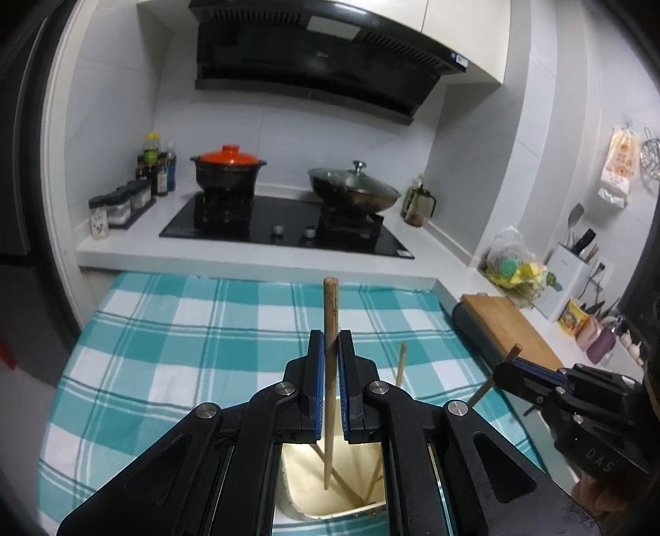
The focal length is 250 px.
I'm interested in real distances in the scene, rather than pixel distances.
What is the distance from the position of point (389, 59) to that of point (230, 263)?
854 millimetres

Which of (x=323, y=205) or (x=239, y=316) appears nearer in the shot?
(x=239, y=316)

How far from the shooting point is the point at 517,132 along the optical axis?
57.6 cm

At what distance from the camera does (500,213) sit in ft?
2.413

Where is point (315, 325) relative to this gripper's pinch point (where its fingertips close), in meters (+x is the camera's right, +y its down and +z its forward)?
(-0.025, 0.073, 0.385)

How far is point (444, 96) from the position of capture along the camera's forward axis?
91.5cm

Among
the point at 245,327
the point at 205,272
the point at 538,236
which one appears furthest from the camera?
the point at 538,236

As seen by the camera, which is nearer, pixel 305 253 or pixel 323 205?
pixel 305 253

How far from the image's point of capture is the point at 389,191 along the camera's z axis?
0.794 metres

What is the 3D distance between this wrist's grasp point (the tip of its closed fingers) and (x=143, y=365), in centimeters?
38.1

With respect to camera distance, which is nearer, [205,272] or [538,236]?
[205,272]

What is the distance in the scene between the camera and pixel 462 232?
0.879m

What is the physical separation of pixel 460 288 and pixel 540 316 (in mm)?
370

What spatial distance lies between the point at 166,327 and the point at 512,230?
3.482 feet

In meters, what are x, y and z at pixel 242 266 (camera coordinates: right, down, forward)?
(-0.195, -0.016, 0.558)

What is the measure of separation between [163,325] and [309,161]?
33.96 inches

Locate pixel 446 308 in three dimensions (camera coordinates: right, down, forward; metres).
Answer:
(0.326, 0.097, 0.642)

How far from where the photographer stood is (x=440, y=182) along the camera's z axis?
1006 millimetres

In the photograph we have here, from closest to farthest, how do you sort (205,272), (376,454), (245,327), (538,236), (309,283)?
(376,454) → (245,327) → (205,272) → (309,283) → (538,236)

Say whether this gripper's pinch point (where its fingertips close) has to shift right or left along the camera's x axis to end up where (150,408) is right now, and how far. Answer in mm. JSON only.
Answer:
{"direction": "left", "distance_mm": 262}

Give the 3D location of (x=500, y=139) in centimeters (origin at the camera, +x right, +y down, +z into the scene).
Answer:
(60.8, -47.4, 65.6)

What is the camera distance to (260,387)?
0.363m

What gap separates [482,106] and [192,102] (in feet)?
3.786

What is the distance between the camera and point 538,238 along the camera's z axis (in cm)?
69.2

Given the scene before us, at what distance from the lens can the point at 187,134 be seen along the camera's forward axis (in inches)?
32.15

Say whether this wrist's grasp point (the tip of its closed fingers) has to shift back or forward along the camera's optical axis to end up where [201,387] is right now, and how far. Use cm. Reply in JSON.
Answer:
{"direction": "forward", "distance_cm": 20.1}

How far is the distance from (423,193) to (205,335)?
1006mm
